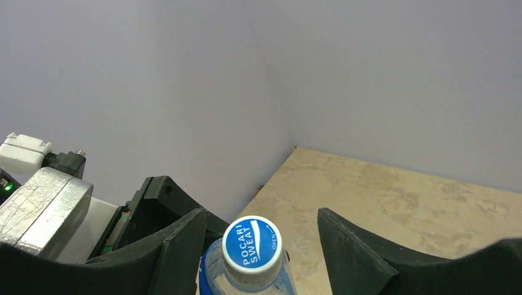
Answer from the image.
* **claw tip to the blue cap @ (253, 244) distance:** 2.2 cm.
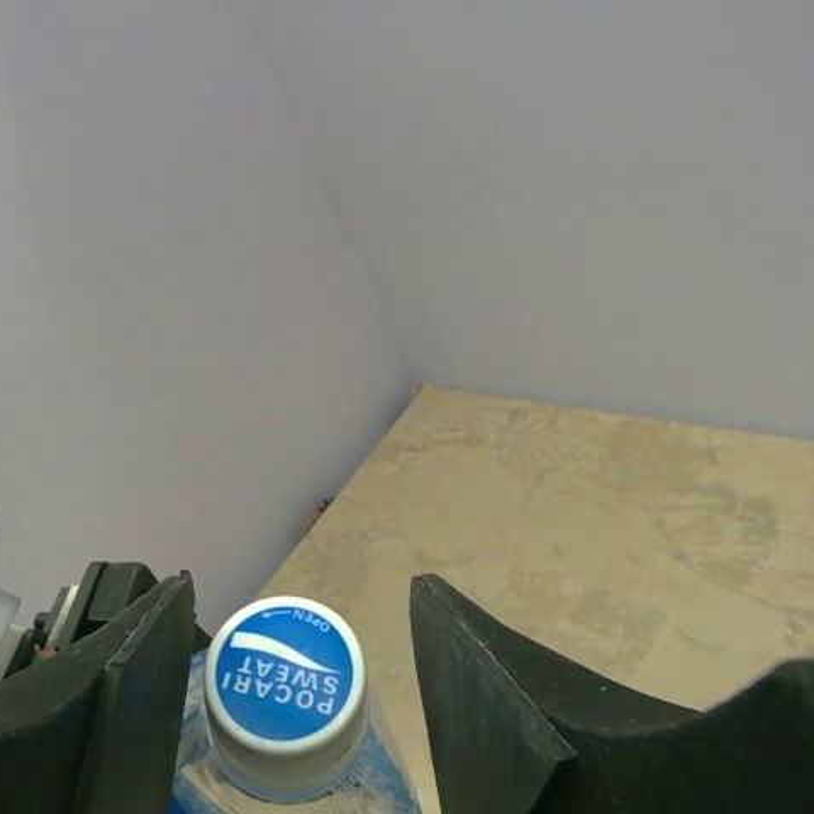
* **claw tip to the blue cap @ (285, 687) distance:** 2.0 cm.
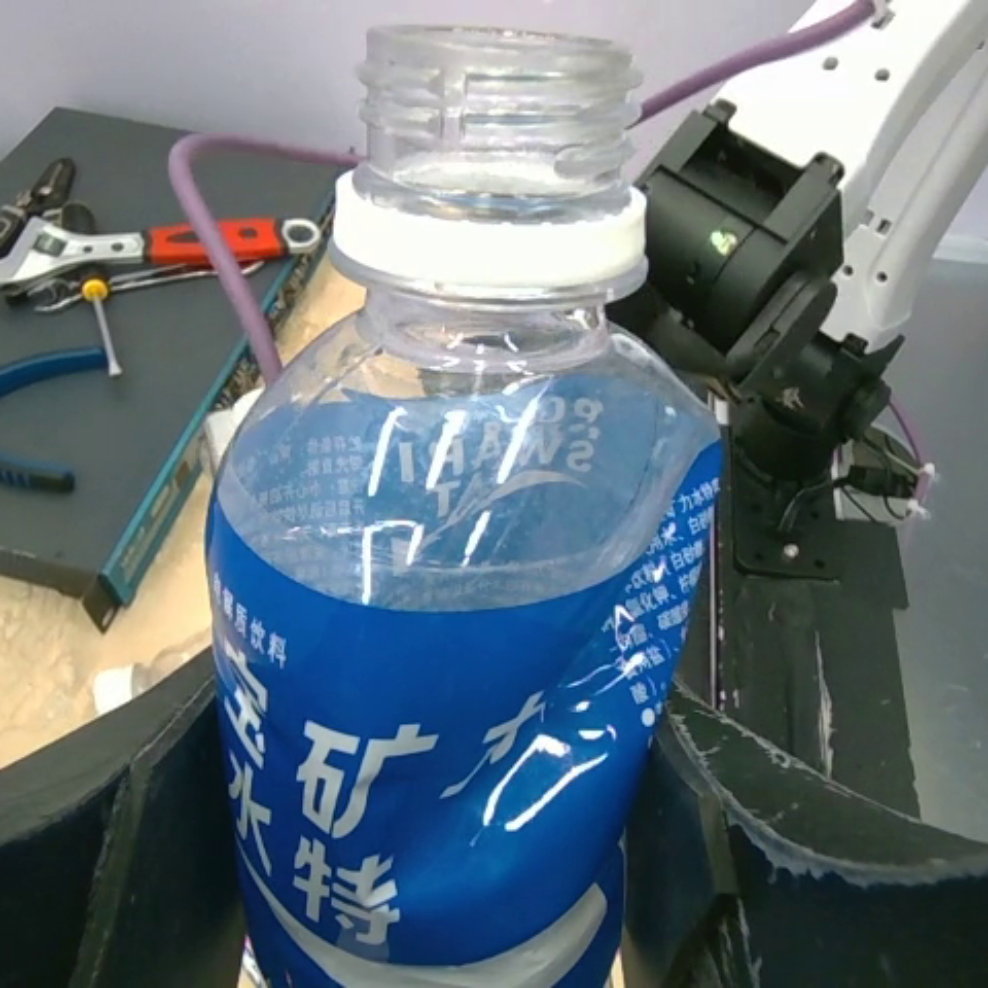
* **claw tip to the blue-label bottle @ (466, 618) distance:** 7.0 cm.
